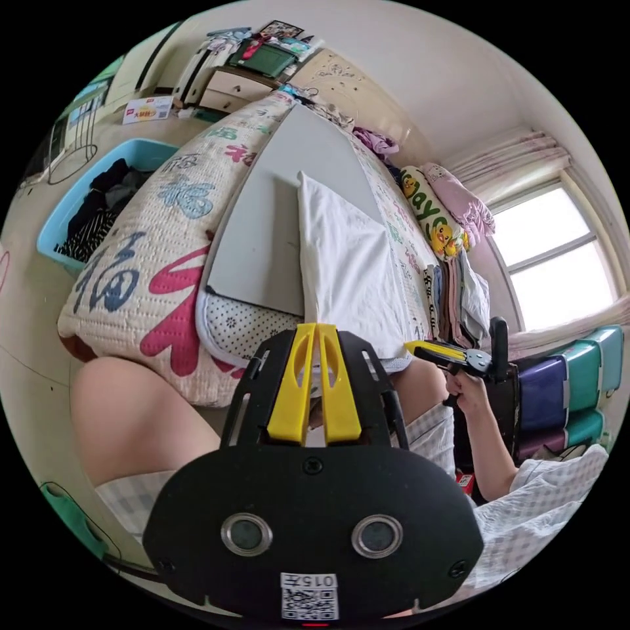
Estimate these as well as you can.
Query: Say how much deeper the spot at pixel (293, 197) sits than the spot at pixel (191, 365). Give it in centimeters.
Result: 13.2 centimeters
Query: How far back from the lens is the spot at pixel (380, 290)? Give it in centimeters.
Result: 35.2 centimeters
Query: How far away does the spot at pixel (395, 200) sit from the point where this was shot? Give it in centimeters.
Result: 90.5 centimeters
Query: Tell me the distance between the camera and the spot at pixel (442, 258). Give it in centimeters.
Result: 125.7 centimeters
